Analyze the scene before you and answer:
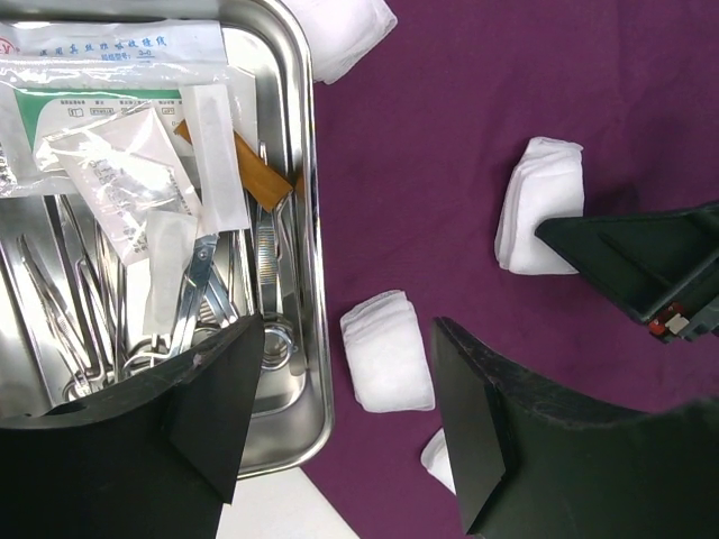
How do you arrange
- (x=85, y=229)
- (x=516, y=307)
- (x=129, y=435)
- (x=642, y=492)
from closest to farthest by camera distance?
(x=642, y=492) < (x=129, y=435) < (x=85, y=229) < (x=516, y=307)

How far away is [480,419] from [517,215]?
0.655 ft

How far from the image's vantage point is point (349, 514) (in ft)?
1.095

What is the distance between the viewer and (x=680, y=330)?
0.732 ft

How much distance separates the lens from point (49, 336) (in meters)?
0.230

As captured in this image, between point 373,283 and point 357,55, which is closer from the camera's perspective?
point 357,55

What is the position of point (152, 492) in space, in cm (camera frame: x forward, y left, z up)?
(7.9, 3.8, -4.0)

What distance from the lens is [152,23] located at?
7.58 inches

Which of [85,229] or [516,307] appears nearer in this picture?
[85,229]

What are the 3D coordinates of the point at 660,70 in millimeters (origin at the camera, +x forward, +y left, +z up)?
(283, -194, 134)

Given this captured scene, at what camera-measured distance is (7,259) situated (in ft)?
0.697

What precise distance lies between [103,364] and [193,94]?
153 mm

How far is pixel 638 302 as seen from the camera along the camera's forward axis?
0.780 feet

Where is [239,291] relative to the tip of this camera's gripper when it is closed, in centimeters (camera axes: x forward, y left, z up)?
(9.6, 6.3, 0.7)

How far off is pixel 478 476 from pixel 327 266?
177mm

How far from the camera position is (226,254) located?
0.235 meters

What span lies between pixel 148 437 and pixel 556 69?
0.286m

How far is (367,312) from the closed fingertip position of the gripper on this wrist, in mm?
127

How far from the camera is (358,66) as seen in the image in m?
0.232

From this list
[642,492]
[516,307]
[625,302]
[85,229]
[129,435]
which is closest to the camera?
[642,492]

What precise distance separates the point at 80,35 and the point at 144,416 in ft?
0.614

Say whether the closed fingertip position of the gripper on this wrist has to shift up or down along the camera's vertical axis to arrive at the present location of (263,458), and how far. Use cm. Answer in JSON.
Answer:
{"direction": "down", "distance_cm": 8.8}

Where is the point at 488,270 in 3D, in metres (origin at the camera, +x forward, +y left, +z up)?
(0.297, -0.085, 0.004)

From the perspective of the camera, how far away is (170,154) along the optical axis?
0.205 m

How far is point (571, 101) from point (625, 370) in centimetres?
23.1

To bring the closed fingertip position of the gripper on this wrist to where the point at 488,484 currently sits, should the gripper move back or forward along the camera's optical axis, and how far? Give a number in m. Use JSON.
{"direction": "back", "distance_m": 0.055}

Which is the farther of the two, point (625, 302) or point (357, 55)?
point (625, 302)
